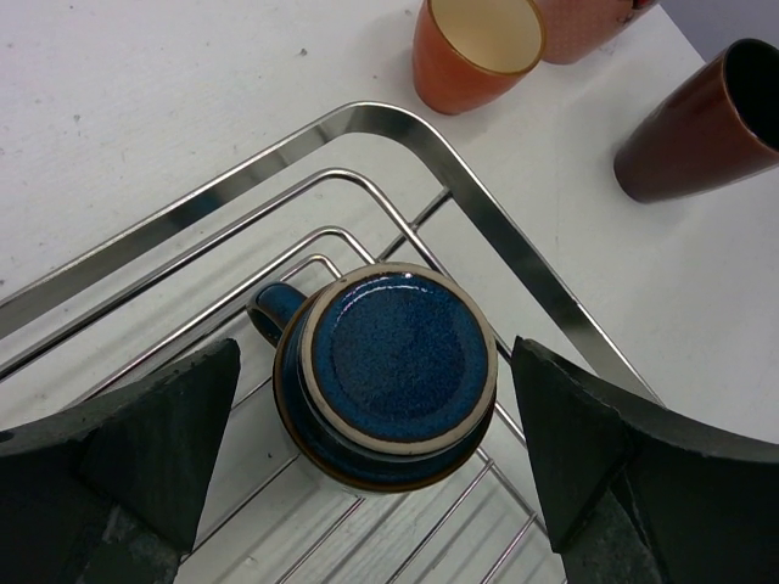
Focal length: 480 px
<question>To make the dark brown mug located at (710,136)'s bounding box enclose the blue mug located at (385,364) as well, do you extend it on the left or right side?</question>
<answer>Left.</answer>
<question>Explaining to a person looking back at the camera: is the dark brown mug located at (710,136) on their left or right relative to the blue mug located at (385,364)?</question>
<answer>Left.</answer>
